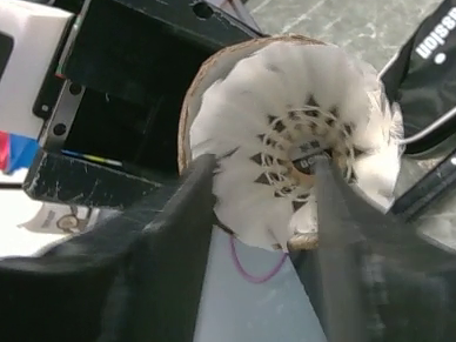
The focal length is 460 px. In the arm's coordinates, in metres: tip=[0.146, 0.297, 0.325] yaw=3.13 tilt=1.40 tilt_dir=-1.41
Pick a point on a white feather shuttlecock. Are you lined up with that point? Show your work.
White feather shuttlecock: at (290, 123)
Where the gripper would land if it went straight down: (270, 168)
Gap right in the image ~ 0.008 m
Gap up in the image ~ 0.013 m
Image right, in the arm's axes = (cos(yaw), sin(yaw)) = (cos(3.13), sin(3.13)) = (-1.000, 0.012)
Image up, in the arm's axes = (-sin(yaw), cos(yaw)) = (-0.012, -1.000)
Move = gap right * image right + gap up * image up = 0.008 * (-1.000, 0.012) + 0.013 * (-0.012, -1.000) = (-0.008, -0.013) m
Goal = tip + move = (0.146, 0.297) + (-0.008, -0.013) = (0.138, 0.284) m
Length of the move = sqrt((-0.008)**2 + (-0.013)**2) = 0.015 m
Lined up (within 0.02 m)? 0.015 < 0.02, so yes
